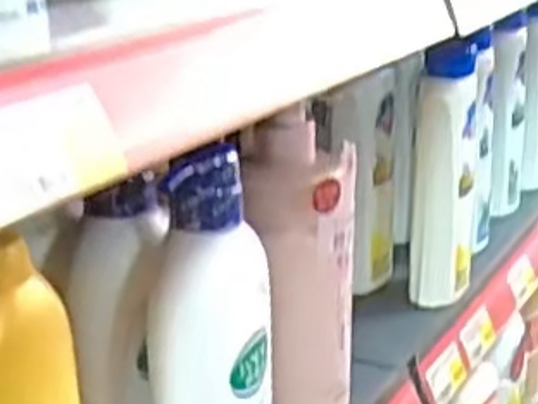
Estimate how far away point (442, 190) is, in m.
0.80
